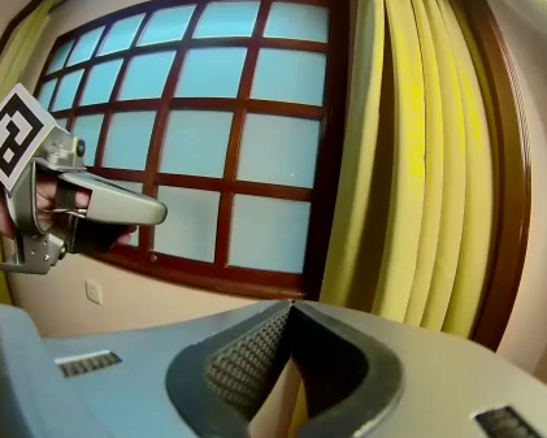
Question: Do you think the surface at <383, 268> or the surface at <267, 233> is closer to the camera? Tell me briefly.
Answer: The surface at <383, 268> is closer.

Question: Can you tell me which is farther away, the surface at <209, 259> or the curtain seen at <421, 150>? Tell me briefly.
Answer: The surface at <209, 259>.

Question: Tell me if the surface at <383, 302> is farther away than the surface at <343, 107>. (Y/N)
Answer: N.

Question: Find the depth of the surface at <151, 131>. Tell me briefly.
Answer: Its depth is about 579 mm.

